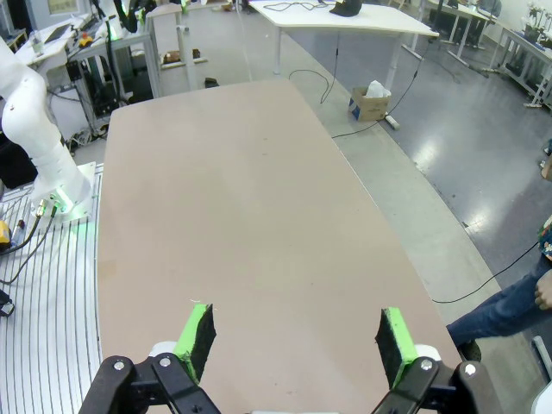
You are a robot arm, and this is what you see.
Question: Depth order question: does pixel (191, 236) come after pixel (195, 336) going away from the camera?
[1] Yes
[2] No
Answer: 1

Question: What's the depth of pixel (302, 197) in this frame?
[1] 258 millimetres
[2] 414 millimetres
[3] 665 millimetres
[4] 1068 millimetres
Answer: 3

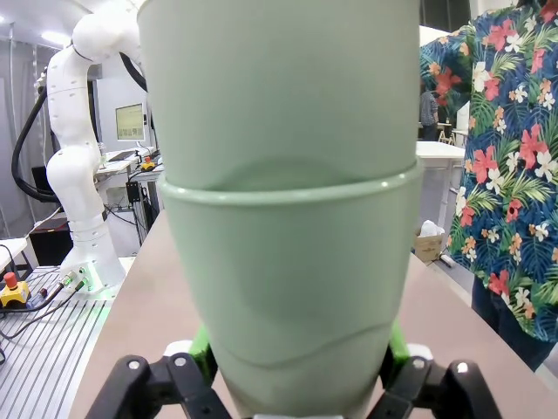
Question: Depth order question: does pixel (90, 327) come after pixel (207, 366) going away from the camera?
[1] Yes
[2] No
Answer: 1

Question: What's the depth of pixel (132, 324) in this frame?
[1] 451 millimetres
[2] 252 millimetres
Answer: 1

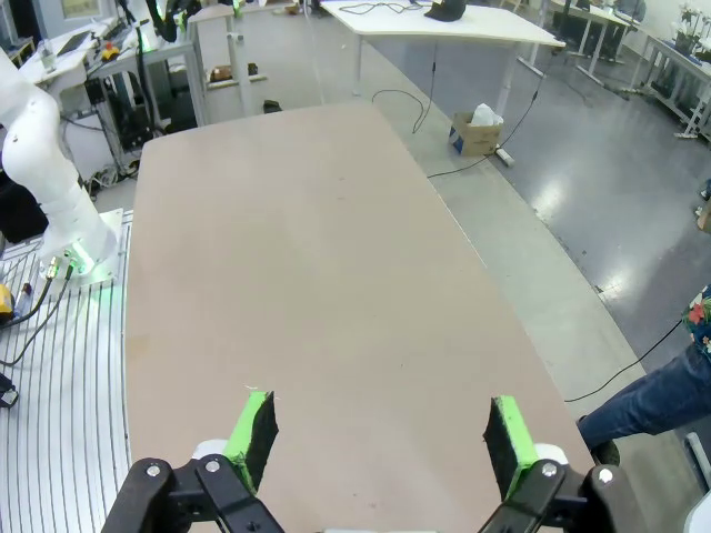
Question: Depth order question: does pixel (504, 31) come after pixel (474, 350) going away from the camera?
[1] No
[2] Yes
Answer: 2

Question: What's the depth of pixel (93, 134) in this frame?
[1] 1924 millimetres
[2] 13653 millimetres
[3] 3698 millimetres
[4] 7105 millimetres
Answer: 1

